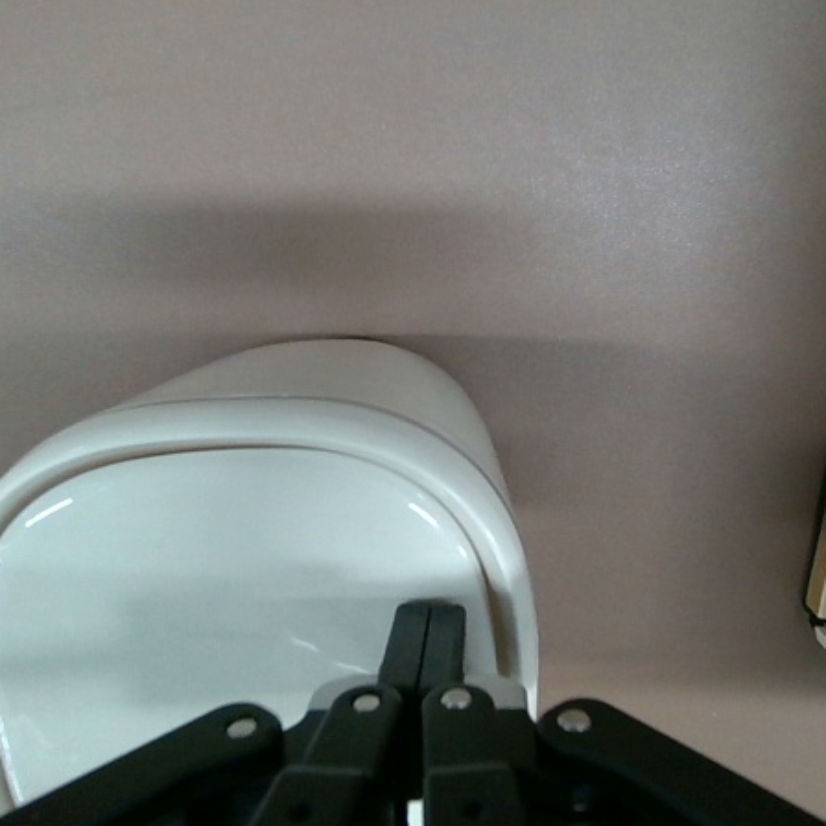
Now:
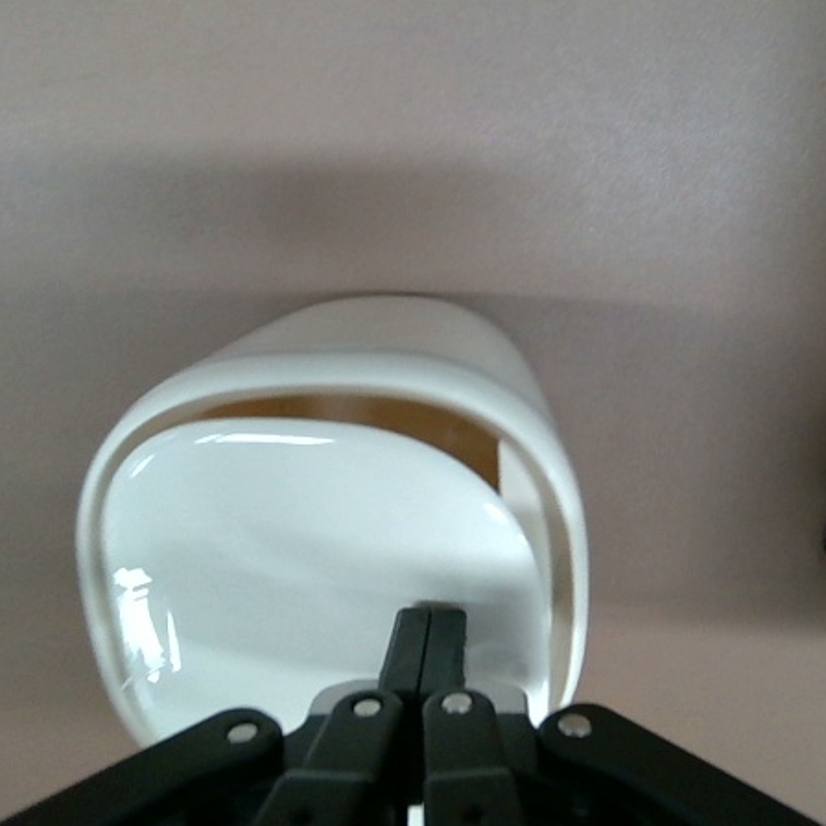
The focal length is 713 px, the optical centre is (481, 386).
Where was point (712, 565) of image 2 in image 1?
[683, 622]
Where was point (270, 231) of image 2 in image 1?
[204, 271]
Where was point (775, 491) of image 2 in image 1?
[747, 542]
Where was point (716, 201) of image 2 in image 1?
[674, 237]
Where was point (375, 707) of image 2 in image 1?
on the gripper
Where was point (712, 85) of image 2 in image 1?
[666, 117]
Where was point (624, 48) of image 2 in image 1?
[573, 79]
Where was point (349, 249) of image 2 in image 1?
[288, 290]
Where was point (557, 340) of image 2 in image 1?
[511, 384]
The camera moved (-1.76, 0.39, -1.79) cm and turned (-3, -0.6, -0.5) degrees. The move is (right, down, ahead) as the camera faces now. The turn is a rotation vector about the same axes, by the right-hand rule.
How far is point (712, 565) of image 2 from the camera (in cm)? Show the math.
In image 1: (683, 622)
Lens distortion: small
With the camera's turn undone = (683, 622) rotated by (3, 0.6, 0.5) degrees = (686, 584)
Parallax in x = 686 − 712 = -26 px
Pixels from centre = 686 − 481 = 205 px
Depth = (focal length × move right − pixels from centre × move ahead) / parallax = (713 × (-1.76) − 205 × (-1.79)) / (-26) = (-1254.88 − (-366.95)) / (-26) = -887.93 / (-26) = 34.2 cm
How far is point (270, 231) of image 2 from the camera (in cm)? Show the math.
In image 1: (204, 271)
Lens distortion: small
With the camera's turn undone = (204, 271) rotated by (3, 0.6, 0.5) degrees = (211, 230)
Parallax in x = 211 − 270 = -59 px
Pixels from centre = 211 − 481 = -270 px
Depth = (focal length × move right − pixels from centre × move ahead) / parallax = (713 × (-1.76) − (-270) × (-1.79)) / (-59) = (-1254.88 − 483.3) / (-59) = -1738.18 / (-59) = 29.5 cm
